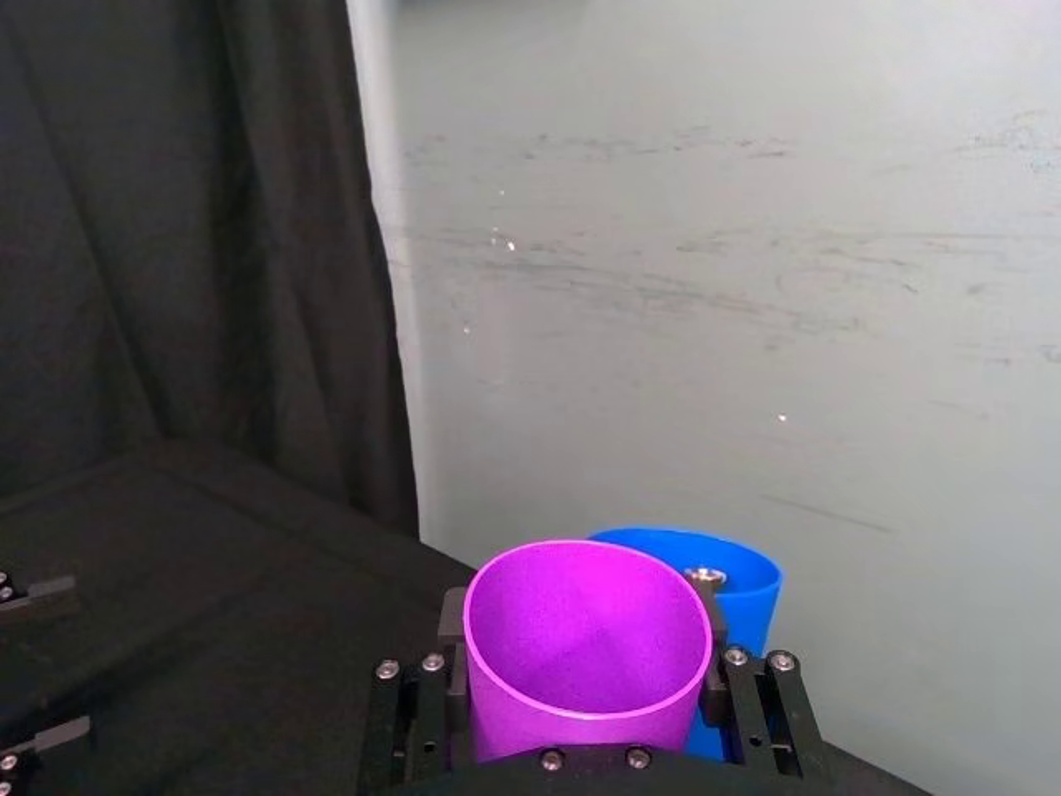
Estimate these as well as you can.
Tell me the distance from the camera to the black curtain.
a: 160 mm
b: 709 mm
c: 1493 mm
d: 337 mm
b: 709 mm
